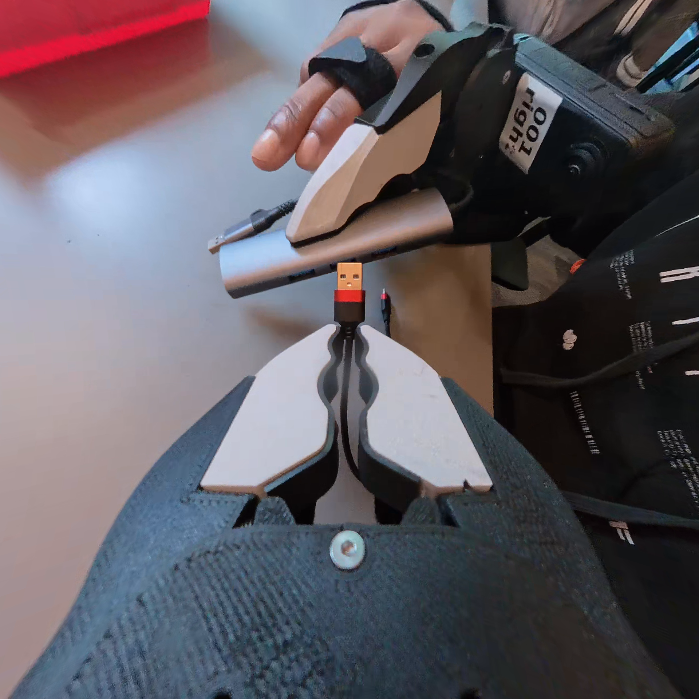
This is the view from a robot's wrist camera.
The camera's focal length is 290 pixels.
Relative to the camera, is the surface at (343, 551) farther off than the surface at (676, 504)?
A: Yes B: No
B: No
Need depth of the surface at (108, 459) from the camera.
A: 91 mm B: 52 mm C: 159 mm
C: 159 mm
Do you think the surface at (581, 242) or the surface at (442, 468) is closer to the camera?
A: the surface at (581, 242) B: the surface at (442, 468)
B: the surface at (442, 468)
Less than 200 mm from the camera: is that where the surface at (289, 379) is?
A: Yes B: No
A: Yes
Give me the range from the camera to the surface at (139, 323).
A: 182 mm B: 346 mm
A: 182 mm
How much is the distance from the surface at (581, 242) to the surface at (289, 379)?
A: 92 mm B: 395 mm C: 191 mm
B: 395 mm
